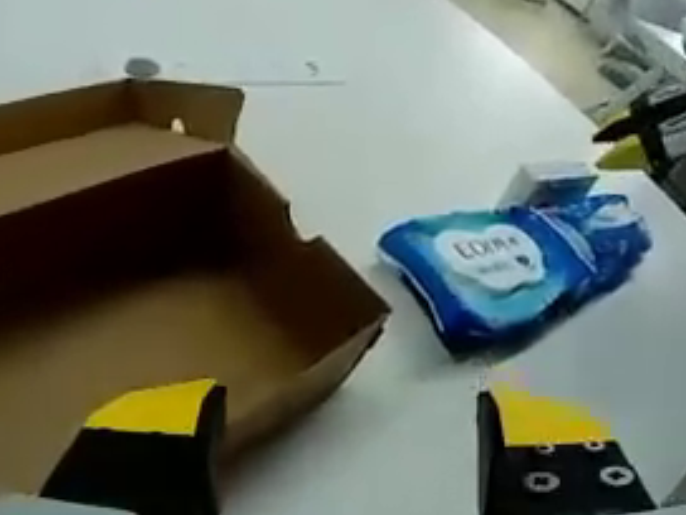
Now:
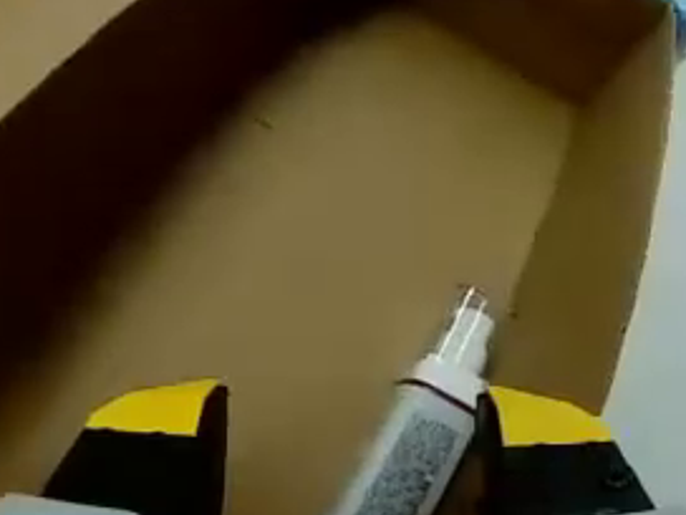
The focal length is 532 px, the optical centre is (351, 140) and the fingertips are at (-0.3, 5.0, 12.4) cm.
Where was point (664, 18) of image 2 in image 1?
[377, 320]
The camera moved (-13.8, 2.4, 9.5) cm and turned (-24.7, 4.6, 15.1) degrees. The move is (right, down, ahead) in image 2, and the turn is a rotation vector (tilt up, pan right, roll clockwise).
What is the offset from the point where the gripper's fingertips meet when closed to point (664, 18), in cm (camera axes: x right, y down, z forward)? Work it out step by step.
In image 1: (377, 320)
Lens distortion: too large to triangulate
Depth ≈ 20.0 cm
Right of the camera ≈ 13.7 cm
Down from the camera ≈ -5.4 cm
Offset = (right, down, depth) - fingertips = (13.7, -5.4, 20.0) - (-0.3, 5.0, 12.4) = (14.0, -10.4, 7.6) cm
Between the fingers? no
